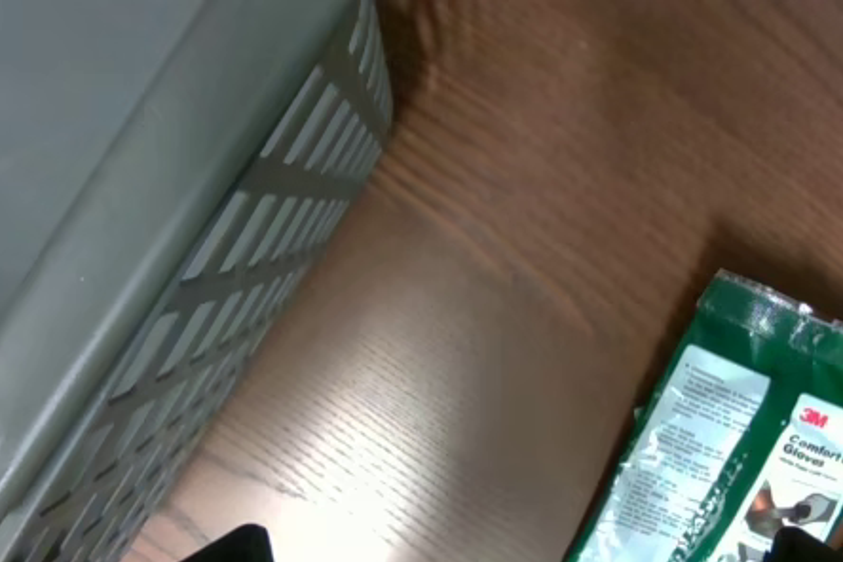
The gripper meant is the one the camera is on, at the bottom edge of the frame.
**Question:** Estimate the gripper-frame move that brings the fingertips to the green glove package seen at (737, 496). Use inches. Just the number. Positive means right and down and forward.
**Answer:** [5.1, 6.4, 8.2]

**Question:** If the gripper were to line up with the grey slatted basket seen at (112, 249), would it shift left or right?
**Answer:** left

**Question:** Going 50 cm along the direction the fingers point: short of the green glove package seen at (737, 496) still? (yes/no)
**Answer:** No

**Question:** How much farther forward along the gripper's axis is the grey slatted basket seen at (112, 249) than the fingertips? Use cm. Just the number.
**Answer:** 6.2

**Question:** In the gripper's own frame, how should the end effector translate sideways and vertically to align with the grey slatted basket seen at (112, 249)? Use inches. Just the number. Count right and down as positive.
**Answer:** [-3.5, -1.2]

